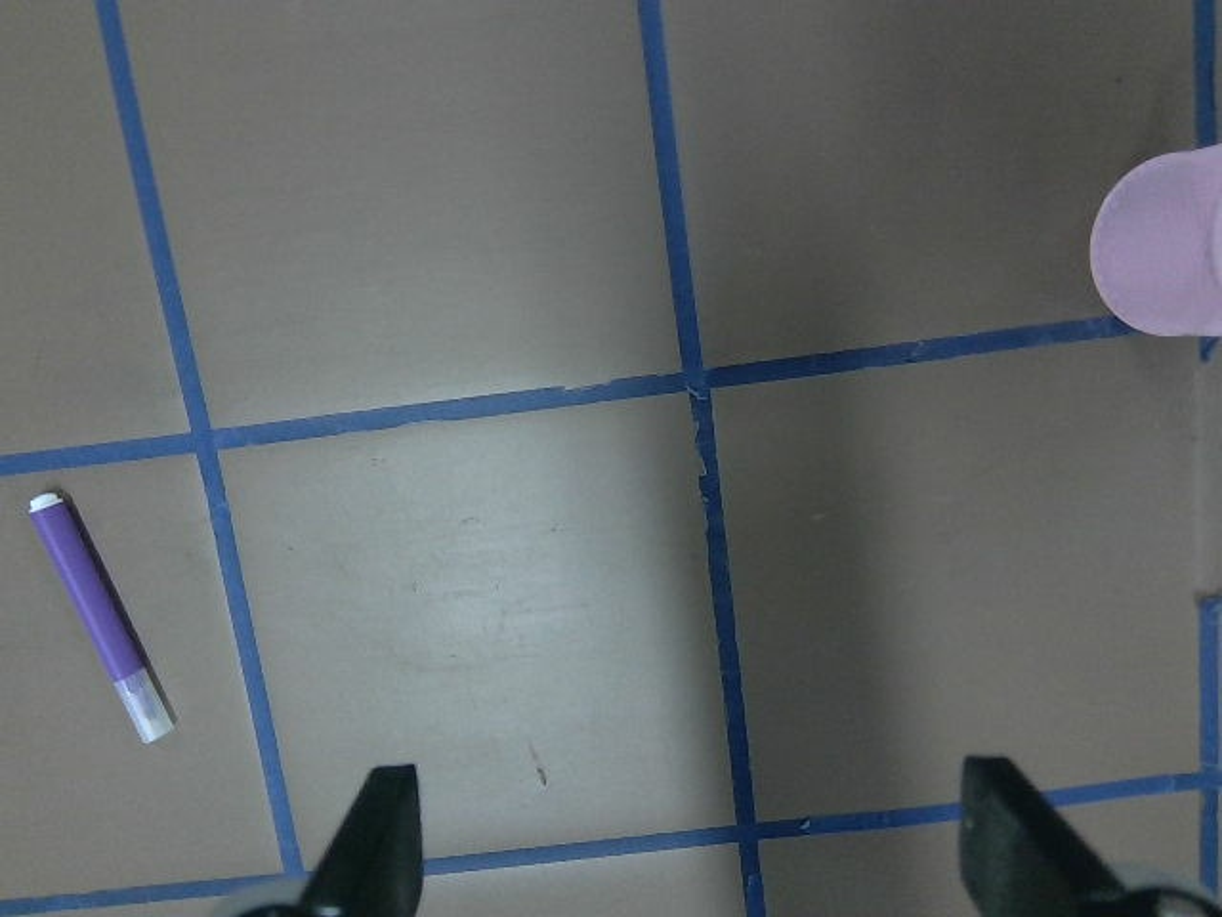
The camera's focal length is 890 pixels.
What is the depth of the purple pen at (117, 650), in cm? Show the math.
Actual size ≈ 13.4 cm
Edge pixels: (40, 494), (160, 736)
Apparent size = √((160 - 40)² + (736 - 494)²) = 270 px
Distance = focal length · actual size / apparent size = 890 · 13.4 / 270 = 44.2 cm
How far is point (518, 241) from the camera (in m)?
0.411
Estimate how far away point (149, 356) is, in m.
0.422
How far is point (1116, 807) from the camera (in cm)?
46.1
